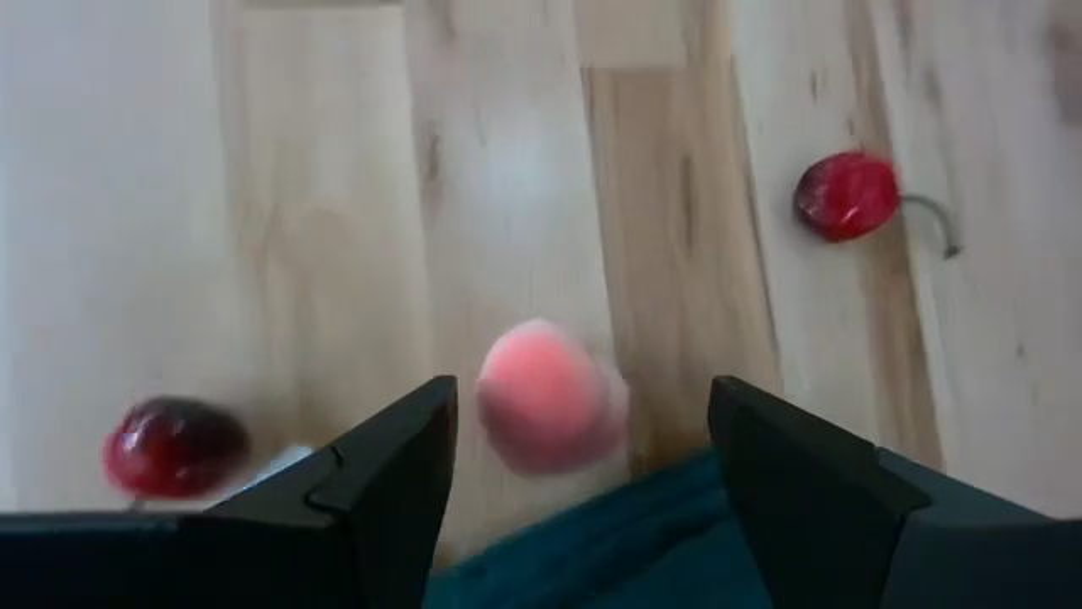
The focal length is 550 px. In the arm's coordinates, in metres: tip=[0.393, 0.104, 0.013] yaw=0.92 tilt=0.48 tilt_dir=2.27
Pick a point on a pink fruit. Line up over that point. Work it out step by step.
Pink fruit: at (550, 398)
Spot straight below the gripper: (595, 405)
Offset right in the picture ≈ -0.009 m
Offset up in the picture ≈ 0.002 m
Picture right, in the arm's axes = (cos(yaw), sin(yaw)) = (cos(0.92), sin(0.92)) = (0.606, 0.796)
Picture up, in the arm's axes = (-sin(yaw), cos(yaw)) = (-0.796, 0.606)
Move = offset right × picture right + offset up × picture up = -0.009 × (0.606, 0.796) + 0.002 × (-0.796, 0.606) = (-0.007, -0.006) m
Goal = tip + move = (0.393, 0.104) + (-0.007, -0.006) = (0.386, 0.098) m
Length of the move = √((-0.007)² + (-0.006)²) = 0.009 m
Lined up before the move (within 0.02 m)? 0.009 < 0.02, so yes
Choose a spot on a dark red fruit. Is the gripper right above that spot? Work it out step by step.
Dark red fruit: at (173, 449)
Spot straight below the gripper: (595, 405)
Offset right in the picture ≈ -0.082 m
Offset up in the picture ≈ -0.008 m
Picture right, in the arm's axes = (cos(yaw), sin(yaw)) = (cos(0.92), sin(0.92)) = (0.606, 0.796)
Picture up, in the arm's axes = (-sin(yaw), cos(yaw)) = (-0.796, 0.606)
Move = offset right × picture right + offset up × picture up = -0.082 × (0.606, 0.796) + (-0.008) × (-0.796, 0.606) = (-0.043, -0.070) m
Goal = tip + move = (0.393, 0.104) + (-0.043, -0.070) = (0.350, 0.034) m
Length of the move = √((-0.043)² + (-0.070)²) = 0.082 m
Lined up (within 0.02 m)? 0.082 ≥ 0.02, so no
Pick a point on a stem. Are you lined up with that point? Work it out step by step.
Stem: at (942, 219)
Spot straight below the gripper: (595, 405)
Offset right in the picture ≈ 0.107 m
Offset up in the picture ≈ 0.050 m
Picture right, in the arm's axes = (cos(yaw), sin(yaw)) = (cos(0.92), sin(0.92)) = (0.606, 0.796)
Picture up, in the arm's axes = (-sin(yaw), cos(yaw)) = (-0.796, 0.606)
Move = offset right × picture right + offset up × picture up = 0.107 × (0.606, 0.796) + 0.050 × (-0.796, 0.606) = (0.025, 0.115) m
Goal = tip + move = (0.393, 0.104) + (0.025, 0.115) = (0.418, 0.219) m
Length of the move = √(0.025² + 0.115²) = 0.118 m
Lined up (within 0.02 m)? 0.118 ≥ 0.02, so no
